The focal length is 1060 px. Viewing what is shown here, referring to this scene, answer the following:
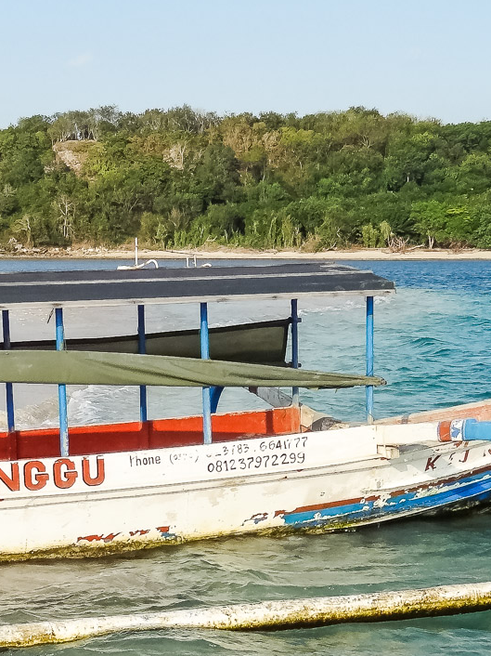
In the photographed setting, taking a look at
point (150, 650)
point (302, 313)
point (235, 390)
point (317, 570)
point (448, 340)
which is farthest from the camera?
point (302, 313)

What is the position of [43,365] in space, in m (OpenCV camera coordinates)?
(-2.03, 0.38, 10.59)

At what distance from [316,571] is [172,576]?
1.51 meters

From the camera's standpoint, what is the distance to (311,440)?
11.8 meters

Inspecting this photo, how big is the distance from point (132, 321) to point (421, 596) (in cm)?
3168

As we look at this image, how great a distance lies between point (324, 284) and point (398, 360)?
2086 cm

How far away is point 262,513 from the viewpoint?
11.8 m

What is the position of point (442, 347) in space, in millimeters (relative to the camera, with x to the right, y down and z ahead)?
(6607, 673, 36273)

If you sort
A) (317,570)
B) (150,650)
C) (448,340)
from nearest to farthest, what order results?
(150,650), (317,570), (448,340)

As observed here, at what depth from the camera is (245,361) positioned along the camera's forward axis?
43.9 ft

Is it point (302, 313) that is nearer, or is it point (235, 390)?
point (235, 390)

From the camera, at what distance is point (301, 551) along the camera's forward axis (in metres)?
11.6

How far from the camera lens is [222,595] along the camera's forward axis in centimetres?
1029

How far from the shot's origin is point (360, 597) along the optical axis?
8926 millimetres

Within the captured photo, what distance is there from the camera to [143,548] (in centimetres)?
1148

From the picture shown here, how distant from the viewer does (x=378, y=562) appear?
37.2 ft

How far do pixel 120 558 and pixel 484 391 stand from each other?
15720mm

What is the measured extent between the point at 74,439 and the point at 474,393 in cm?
1390

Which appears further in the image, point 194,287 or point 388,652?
point 194,287

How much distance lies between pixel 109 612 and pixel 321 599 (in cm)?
219

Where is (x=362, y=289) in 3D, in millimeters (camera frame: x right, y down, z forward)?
(1319, -424, 12235)

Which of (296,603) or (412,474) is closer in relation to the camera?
(296,603)

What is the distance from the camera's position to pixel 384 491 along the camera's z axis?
39.8ft
